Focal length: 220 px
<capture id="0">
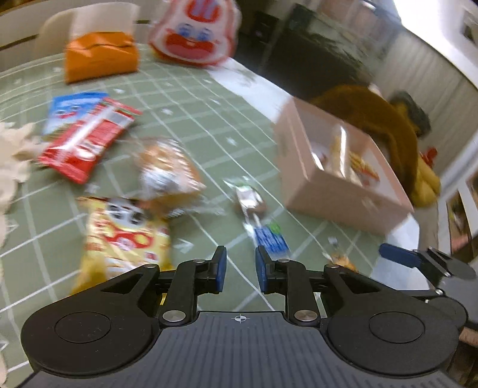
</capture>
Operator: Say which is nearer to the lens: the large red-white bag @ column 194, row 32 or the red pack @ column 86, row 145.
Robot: red pack
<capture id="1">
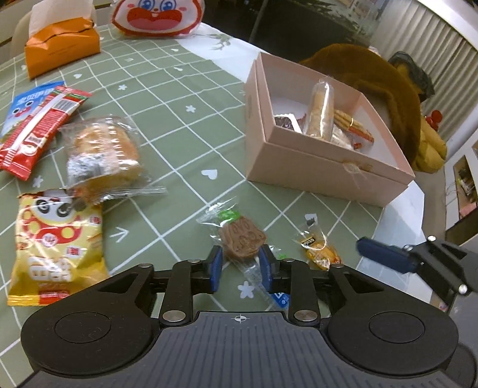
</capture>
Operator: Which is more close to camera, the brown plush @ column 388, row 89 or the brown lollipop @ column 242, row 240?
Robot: brown lollipop
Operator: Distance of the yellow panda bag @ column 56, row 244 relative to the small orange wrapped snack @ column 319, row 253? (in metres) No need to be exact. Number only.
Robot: 0.21
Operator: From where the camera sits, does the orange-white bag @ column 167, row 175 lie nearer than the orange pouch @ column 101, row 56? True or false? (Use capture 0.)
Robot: true
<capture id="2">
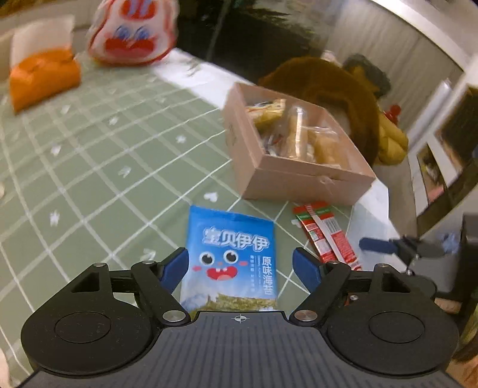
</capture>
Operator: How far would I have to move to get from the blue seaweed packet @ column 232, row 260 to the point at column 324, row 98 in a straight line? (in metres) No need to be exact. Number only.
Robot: 0.70
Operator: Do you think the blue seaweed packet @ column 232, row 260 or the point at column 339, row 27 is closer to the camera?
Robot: blue seaweed packet @ column 232, row 260
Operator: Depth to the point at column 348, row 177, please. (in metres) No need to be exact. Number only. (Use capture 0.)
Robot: 0.28
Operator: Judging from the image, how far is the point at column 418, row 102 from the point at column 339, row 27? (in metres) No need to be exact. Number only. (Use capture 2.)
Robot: 2.16
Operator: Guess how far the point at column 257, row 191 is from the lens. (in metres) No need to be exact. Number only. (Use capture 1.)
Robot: 0.22
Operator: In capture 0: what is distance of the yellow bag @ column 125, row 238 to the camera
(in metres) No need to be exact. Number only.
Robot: 0.14
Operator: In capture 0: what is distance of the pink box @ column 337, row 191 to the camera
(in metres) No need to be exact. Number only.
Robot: 0.24
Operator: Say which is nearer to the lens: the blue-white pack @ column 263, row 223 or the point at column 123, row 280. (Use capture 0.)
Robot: point at column 123, row 280
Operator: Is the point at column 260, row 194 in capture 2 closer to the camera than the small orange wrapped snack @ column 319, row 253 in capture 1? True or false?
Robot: false
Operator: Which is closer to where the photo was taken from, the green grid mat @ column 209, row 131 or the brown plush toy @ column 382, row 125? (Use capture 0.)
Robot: green grid mat
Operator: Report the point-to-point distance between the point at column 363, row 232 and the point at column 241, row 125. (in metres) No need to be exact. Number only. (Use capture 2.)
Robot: 0.24
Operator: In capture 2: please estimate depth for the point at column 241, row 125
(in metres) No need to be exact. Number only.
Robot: 0.28
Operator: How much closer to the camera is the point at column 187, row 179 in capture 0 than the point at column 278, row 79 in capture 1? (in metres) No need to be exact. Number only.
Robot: 0.12
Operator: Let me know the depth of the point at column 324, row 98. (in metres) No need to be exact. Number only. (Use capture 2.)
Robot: 0.68
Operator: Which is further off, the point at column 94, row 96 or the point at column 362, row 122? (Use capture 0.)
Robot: point at column 362, row 122
